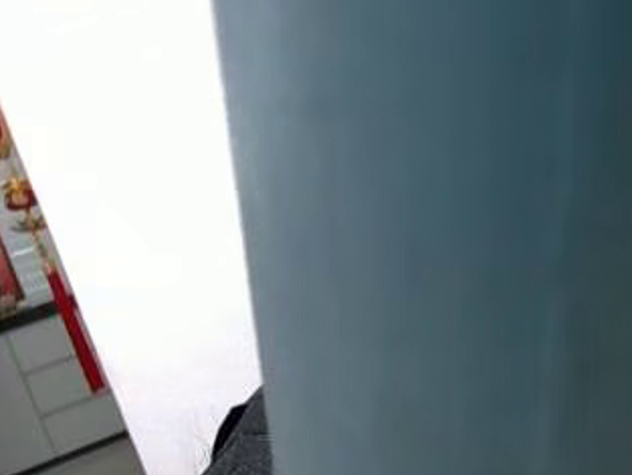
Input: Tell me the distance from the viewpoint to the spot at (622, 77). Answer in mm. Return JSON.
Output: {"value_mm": 41}
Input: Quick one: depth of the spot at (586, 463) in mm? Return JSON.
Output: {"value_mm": 48}
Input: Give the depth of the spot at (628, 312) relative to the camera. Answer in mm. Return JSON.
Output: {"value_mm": 45}
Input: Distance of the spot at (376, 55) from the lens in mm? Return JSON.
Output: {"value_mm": 46}
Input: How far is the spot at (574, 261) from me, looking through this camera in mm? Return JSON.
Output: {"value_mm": 44}
